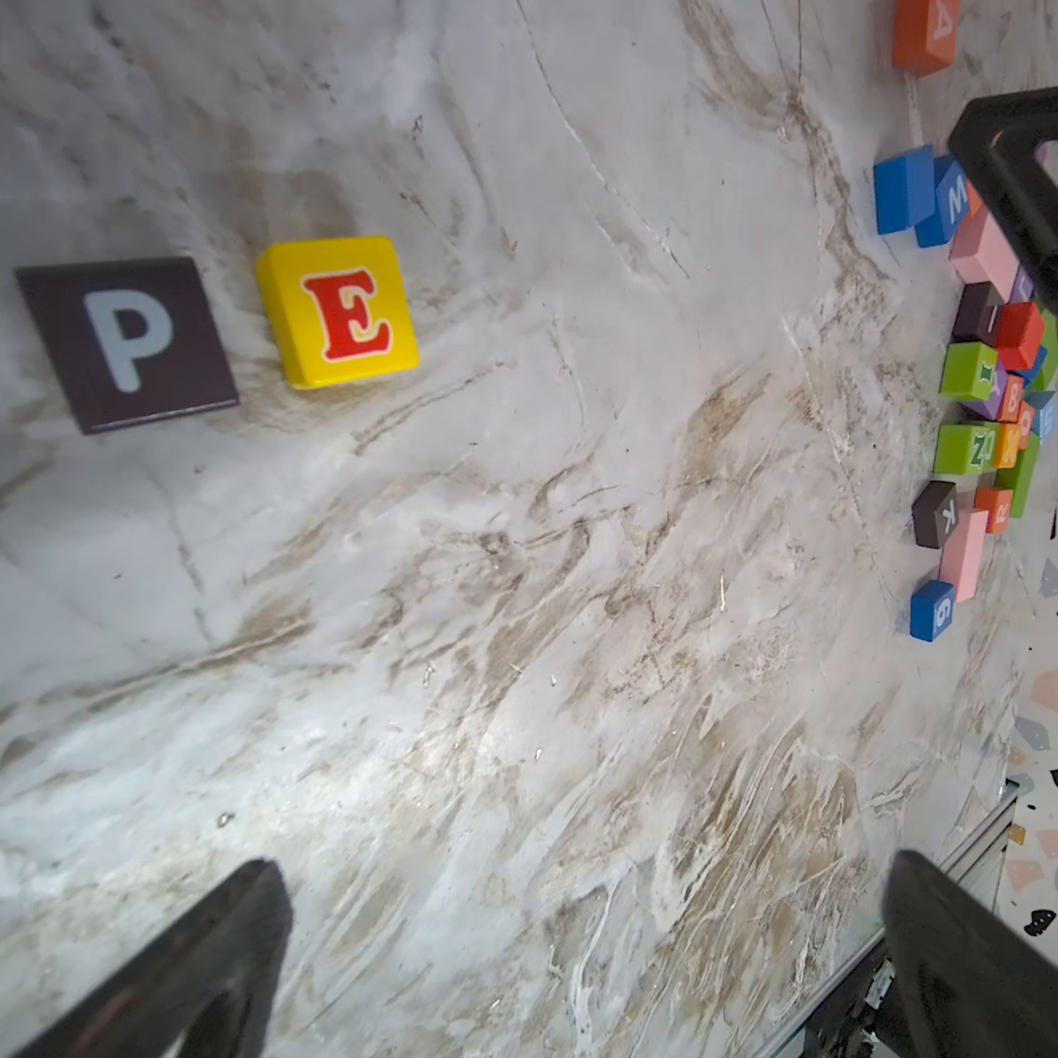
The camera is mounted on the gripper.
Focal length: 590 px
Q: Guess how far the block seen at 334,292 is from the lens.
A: The depth is 13.6 centimeters.
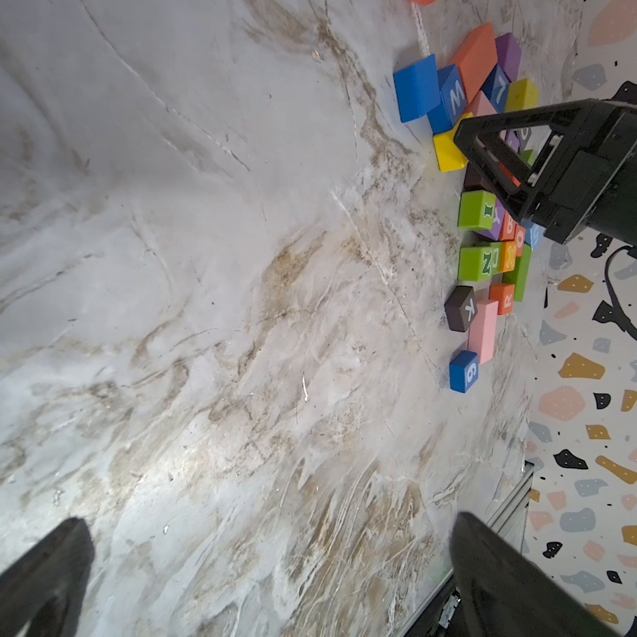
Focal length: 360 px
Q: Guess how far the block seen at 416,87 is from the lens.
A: The depth is 23.2 centimeters.
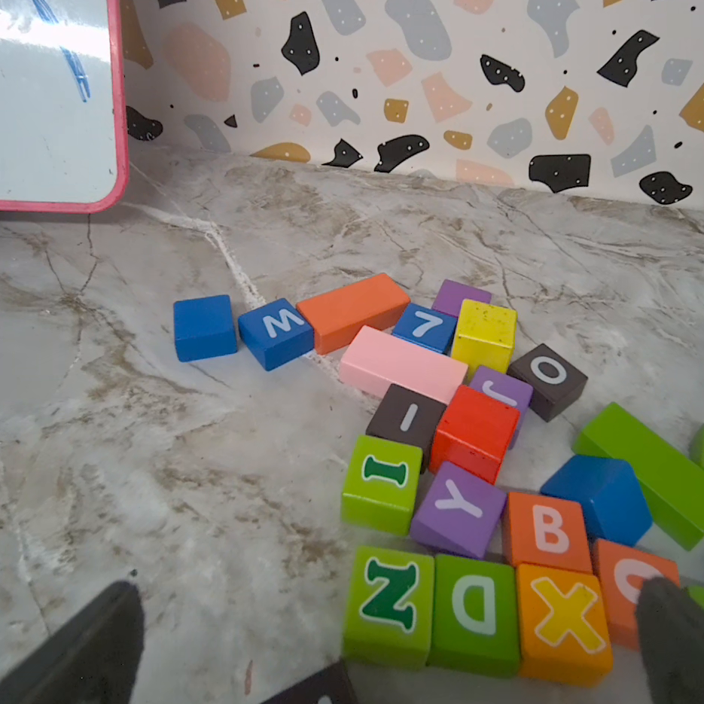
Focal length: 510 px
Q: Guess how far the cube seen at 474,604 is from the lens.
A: The depth is 17.4 centimeters.
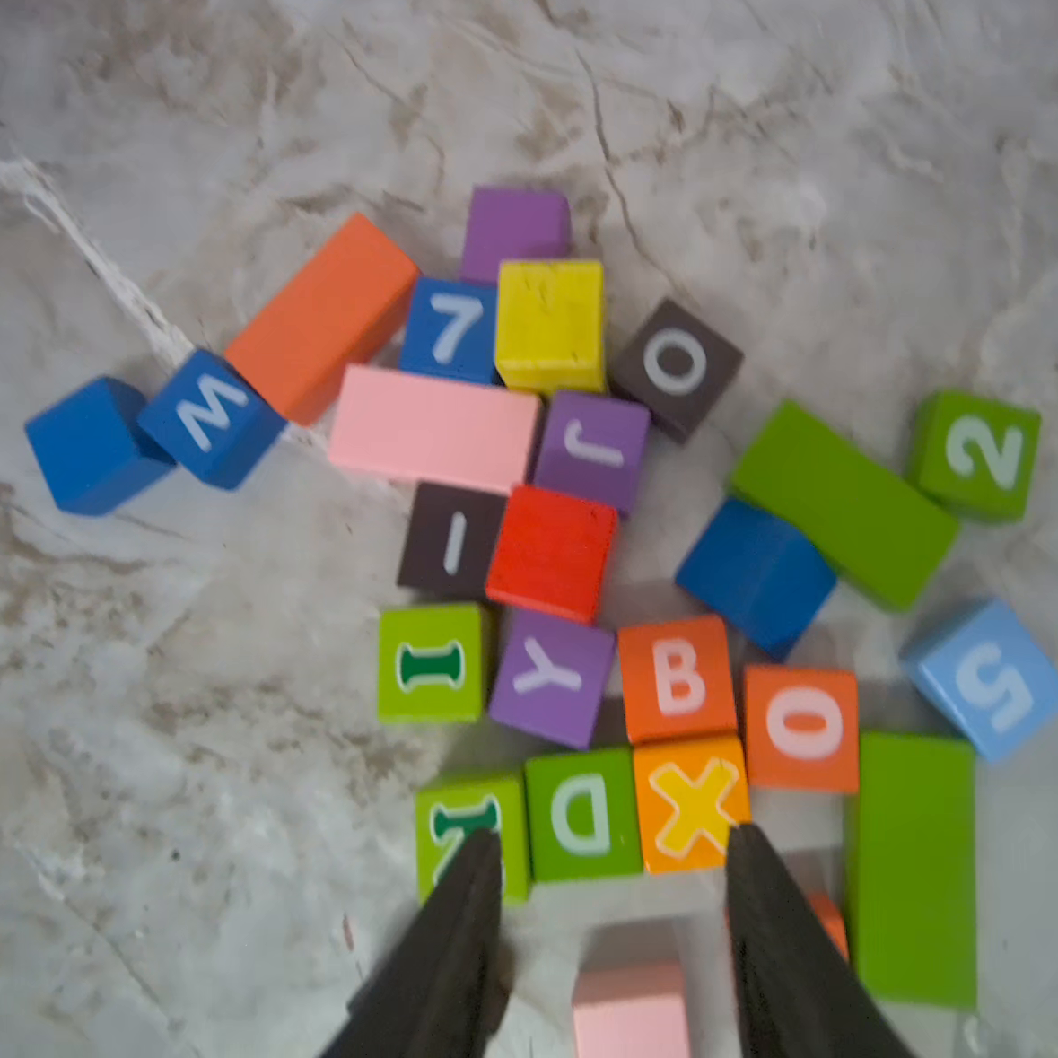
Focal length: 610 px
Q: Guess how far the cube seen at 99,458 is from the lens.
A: The depth is 18.2 centimeters.
